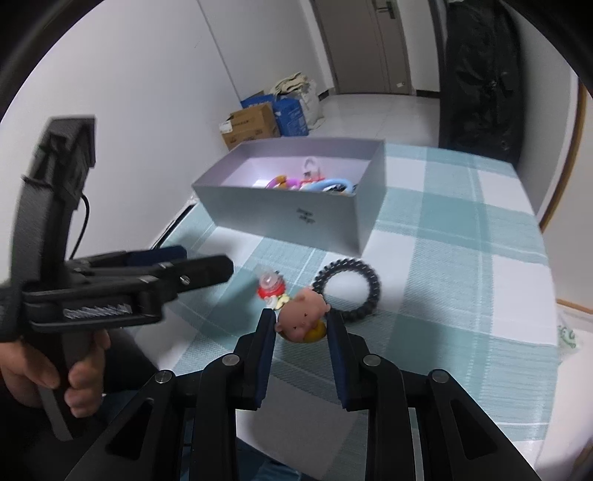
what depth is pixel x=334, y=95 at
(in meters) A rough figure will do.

About 2.05 meters

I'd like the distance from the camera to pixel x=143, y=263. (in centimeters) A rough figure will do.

About 16 centimeters

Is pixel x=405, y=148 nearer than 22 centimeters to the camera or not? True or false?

False

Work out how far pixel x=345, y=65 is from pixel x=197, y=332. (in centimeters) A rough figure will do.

About 265 centimeters

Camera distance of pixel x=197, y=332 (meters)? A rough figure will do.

About 0.17 meters

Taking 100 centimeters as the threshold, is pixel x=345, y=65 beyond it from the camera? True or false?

True

